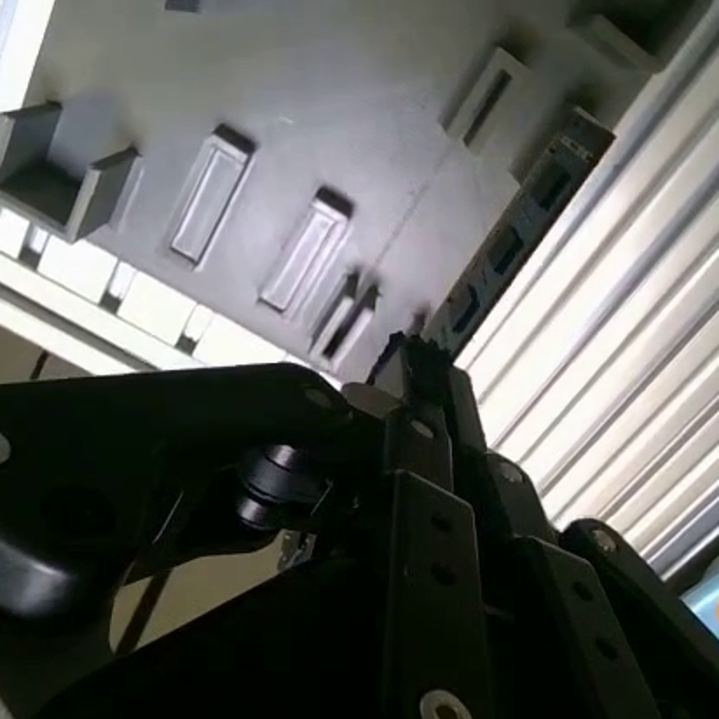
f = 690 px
Input: To grab the ram, should the gripper move toward the right or left side of the image?
Output: Right.
Input: Is the ram closer to the image's left edge than to its right edge?
Output: No.
